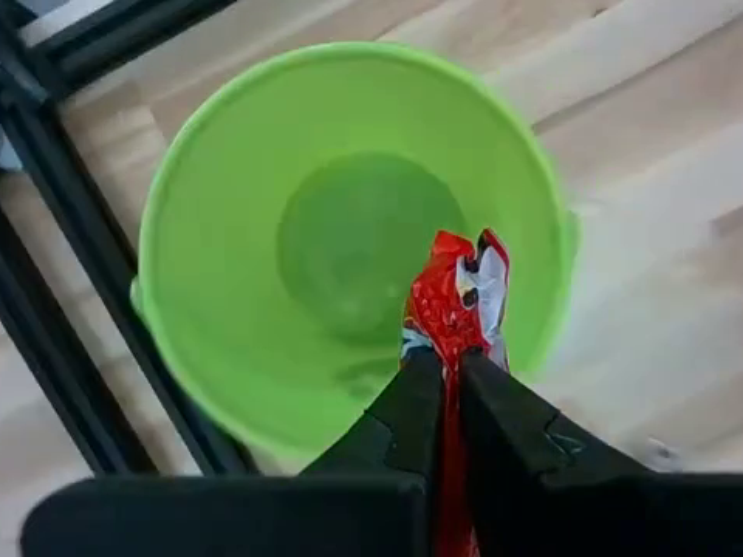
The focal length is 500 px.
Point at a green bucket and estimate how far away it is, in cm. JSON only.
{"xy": [212, 184], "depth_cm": 19.2}
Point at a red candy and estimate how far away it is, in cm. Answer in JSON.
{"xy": [454, 302], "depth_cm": 11.5}
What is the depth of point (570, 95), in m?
0.277
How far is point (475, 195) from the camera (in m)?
0.238
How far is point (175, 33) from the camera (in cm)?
27.4
